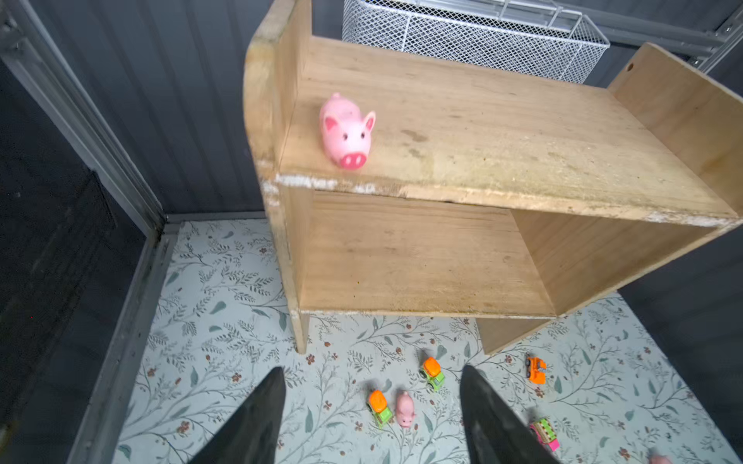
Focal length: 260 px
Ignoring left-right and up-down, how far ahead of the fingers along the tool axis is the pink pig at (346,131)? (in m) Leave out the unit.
0.101
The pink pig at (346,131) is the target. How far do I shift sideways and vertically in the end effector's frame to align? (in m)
0.013 to the left and 0.069 up
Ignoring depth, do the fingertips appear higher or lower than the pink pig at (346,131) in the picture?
lower
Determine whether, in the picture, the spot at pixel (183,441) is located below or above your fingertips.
below
